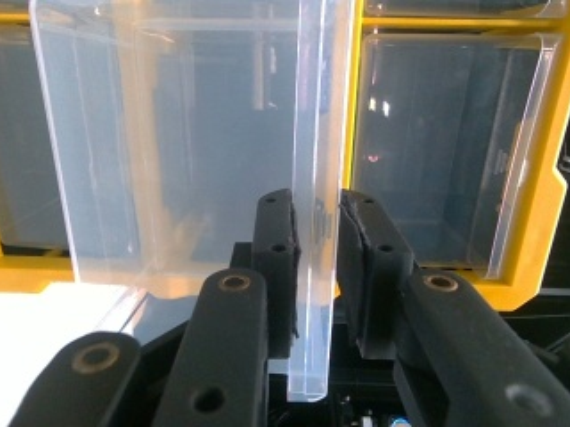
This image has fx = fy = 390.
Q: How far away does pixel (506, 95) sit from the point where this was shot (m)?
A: 0.180 m
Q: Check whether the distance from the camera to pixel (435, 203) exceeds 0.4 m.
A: No
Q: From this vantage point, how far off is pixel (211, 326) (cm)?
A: 6.2 cm
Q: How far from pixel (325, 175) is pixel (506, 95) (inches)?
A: 5.1 in
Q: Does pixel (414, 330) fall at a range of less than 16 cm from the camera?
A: Yes
